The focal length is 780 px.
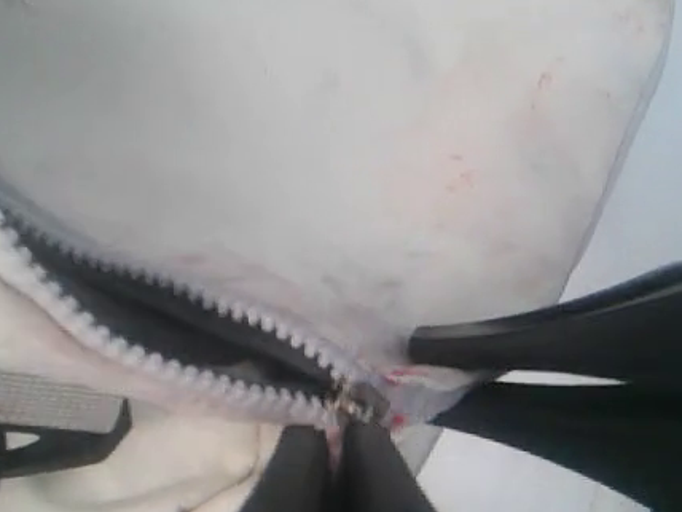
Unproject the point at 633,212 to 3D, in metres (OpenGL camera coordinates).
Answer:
(0.218, 0.032, -0.594)

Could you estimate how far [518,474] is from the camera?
48.2 cm

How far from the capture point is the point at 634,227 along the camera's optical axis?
595 millimetres

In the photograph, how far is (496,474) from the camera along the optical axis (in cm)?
46.7

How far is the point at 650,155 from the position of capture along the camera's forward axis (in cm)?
61.7

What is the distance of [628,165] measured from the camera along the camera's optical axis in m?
0.59

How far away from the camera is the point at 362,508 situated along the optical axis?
91 millimetres

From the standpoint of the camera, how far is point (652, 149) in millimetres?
619

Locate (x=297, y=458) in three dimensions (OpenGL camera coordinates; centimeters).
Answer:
(-0.6, -2.6, -10.0)

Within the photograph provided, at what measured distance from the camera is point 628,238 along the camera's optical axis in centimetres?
58.9

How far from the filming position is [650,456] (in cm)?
16.3
